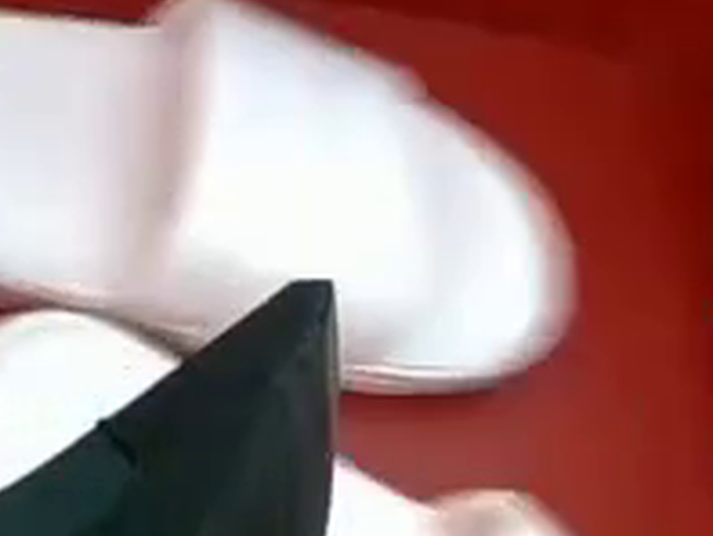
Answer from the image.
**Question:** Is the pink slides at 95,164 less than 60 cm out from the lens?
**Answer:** yes

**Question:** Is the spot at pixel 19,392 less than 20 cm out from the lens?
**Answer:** no

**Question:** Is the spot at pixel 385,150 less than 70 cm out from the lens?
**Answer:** yes

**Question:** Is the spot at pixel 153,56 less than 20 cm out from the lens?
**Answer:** no

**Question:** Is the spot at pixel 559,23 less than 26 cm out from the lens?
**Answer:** no

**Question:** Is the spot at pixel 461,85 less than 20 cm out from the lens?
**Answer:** no

